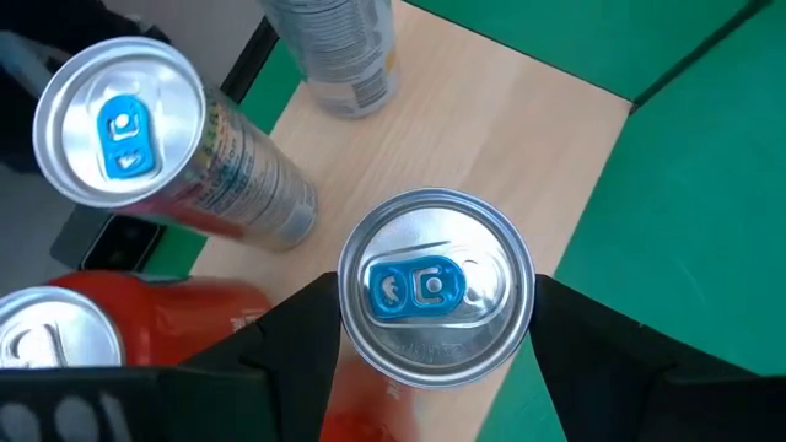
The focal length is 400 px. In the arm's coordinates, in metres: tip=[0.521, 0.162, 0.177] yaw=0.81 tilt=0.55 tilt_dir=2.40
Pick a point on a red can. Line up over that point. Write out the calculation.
Red can: at (74, 324)
Spot straight below the gripper: (433, 291)
Error right in the image: about -0.105 m
Error up in the image: about -0.010 m
Image right, in the arm's axes = (cos(yaw), sin(yaw)) = (cos(0.81), sin(0.81)) = (0.689, 0.724)
Image up, in the arm's axes = (-sin(yaw), cos(yaw)) = (-0.724, 0.689)
Move = error right * image right + error up * image up = -0.105 * (0.689, 0.724) + (-0.010) * (-0.724, 0.689) = (-0.065, -0.083) m
New position = tip + move = (0.521, 0.162) + (-0.065, -0.083) = (0.456, 0.079) m
Distance to move = sqrt((-0.065)^2 + (-0.083)^2) = 0.105 m
Lined up before moving (within 0.02 m)? 0.105 >= 0.02, so no
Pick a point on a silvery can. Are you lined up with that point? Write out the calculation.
Silvery can: at (338, 49)
Spot straight below the gripper: (433, 291)
Error right in the image: about -0.038 m
Error up in the image: about 0.109 m
Image right, in the arm's axes = (cos(yaw), sin(yaw)) = (cos(0.81), sin(0.81)) = (0.689, 0.724)
Image up, in the arm's axes = (-sin(yaw), cos(yaw)) = (-0.724, 0.689)
Move = error right * image right + error up * image up = -0.038 * (0.689, 0.724) + 0.109 * (-0.724, 0.689) = (-0.105, 0.048) m
New position = tip + move = (0.521, 0.162) + (-0.105, 0.048) = (0.416, 0.210) m
Distance to move = sqrt((-0.105)^2 + 0.048^2) = 0.115 m
Lined up (within 0.02 m)? 0.115 >= 0.02, so no
